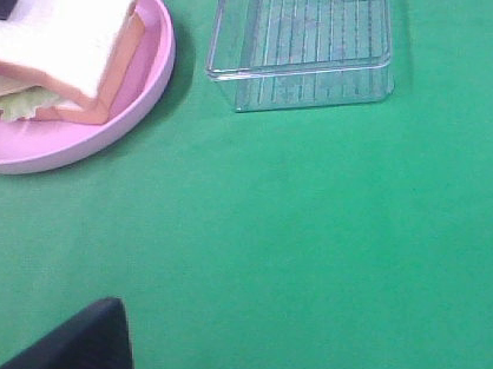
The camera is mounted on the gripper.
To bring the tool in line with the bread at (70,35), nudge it left.
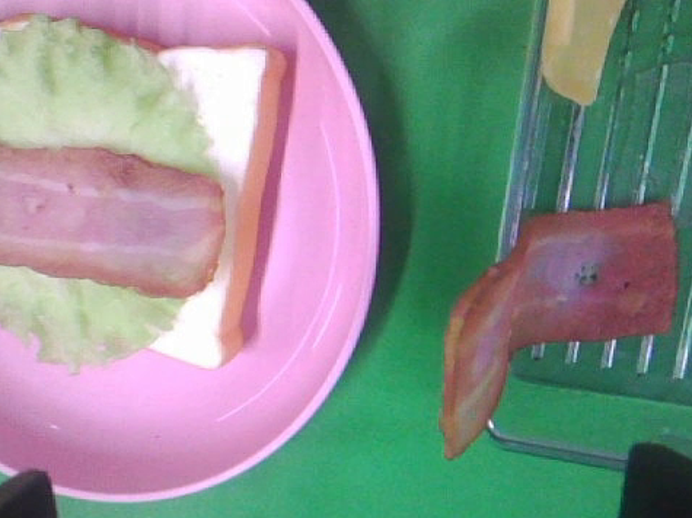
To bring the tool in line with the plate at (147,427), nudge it left.
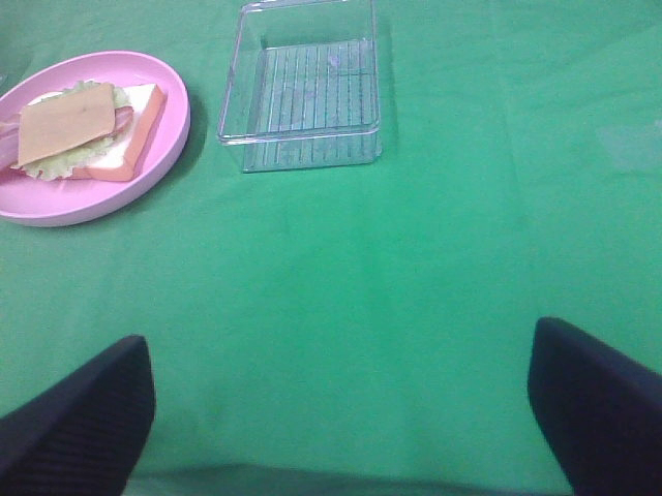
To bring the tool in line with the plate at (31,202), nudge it left.
